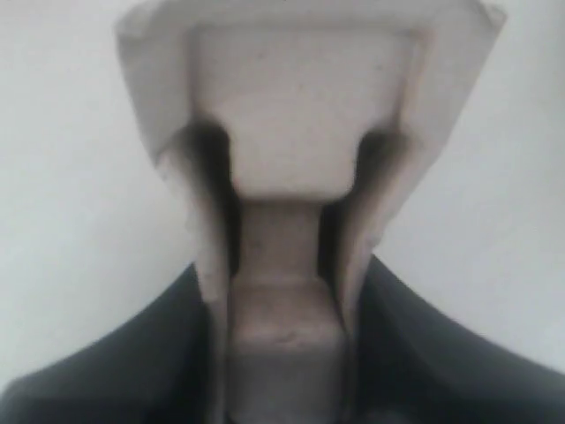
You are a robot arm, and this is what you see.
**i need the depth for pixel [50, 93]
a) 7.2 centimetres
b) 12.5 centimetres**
b)

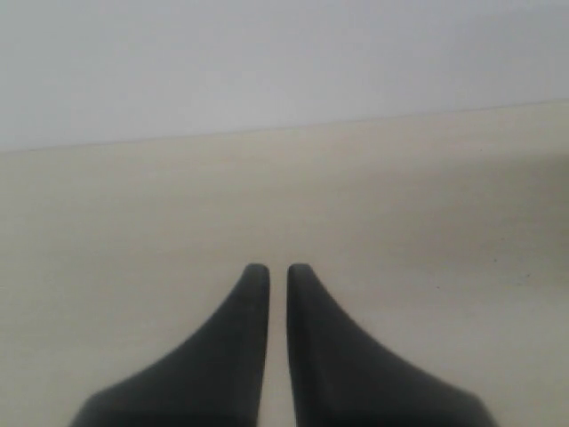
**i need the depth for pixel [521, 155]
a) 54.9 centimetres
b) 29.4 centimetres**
a)

